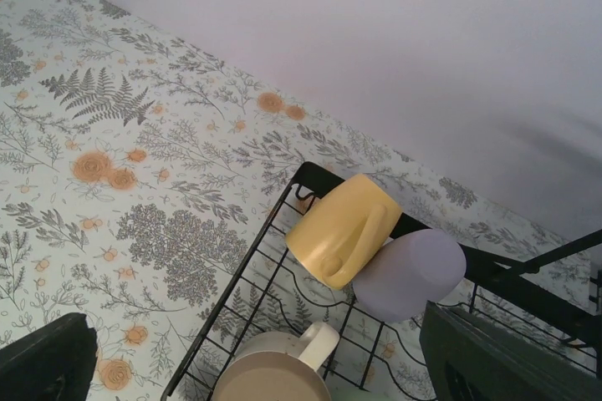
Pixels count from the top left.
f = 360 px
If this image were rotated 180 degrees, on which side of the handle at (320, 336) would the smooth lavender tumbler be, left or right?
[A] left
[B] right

A

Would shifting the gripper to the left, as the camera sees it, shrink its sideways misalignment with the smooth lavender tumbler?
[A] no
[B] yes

A

